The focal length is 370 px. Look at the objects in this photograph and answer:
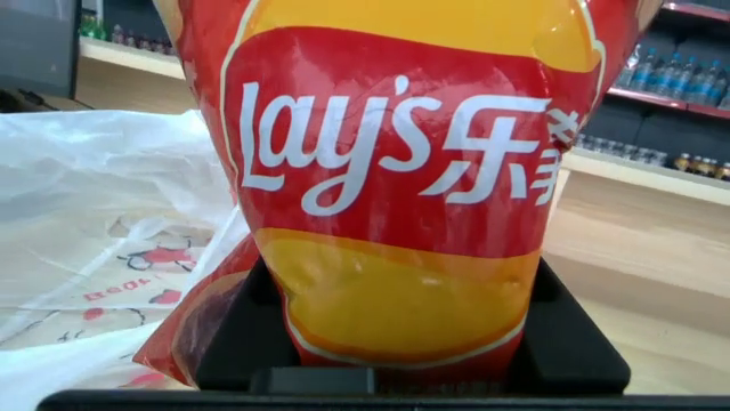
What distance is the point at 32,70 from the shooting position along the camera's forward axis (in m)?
0.506

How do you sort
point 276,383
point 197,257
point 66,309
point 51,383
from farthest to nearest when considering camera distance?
point 197,257
point 66,309
point 51,383
point 276,383

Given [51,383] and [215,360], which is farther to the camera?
[51,383]

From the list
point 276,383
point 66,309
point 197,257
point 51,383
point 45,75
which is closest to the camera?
point 276,383

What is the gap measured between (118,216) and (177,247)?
0.274 ft

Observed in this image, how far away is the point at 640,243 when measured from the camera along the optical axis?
58.7cm

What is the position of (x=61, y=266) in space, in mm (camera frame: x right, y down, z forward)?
(-273, 55, 339)

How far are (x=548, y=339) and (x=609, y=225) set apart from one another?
2.008 feet

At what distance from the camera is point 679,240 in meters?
0.570

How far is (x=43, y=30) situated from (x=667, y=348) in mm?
898

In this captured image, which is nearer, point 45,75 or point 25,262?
point 25,262

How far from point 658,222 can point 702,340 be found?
0.168 meters

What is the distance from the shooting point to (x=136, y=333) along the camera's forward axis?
219 mm

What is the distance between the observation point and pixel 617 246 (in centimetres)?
59.2

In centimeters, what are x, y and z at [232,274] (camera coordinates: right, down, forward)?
(-4.1, 2.2, 11.8)

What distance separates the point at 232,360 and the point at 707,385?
53.9 cm

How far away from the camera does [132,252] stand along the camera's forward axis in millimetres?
385

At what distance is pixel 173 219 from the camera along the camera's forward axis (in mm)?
445

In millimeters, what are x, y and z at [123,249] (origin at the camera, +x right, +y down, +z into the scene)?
(-247, 45, 387)

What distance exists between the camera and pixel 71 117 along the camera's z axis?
327mm

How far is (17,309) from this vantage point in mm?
282

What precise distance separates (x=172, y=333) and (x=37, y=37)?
60.7 centimetres
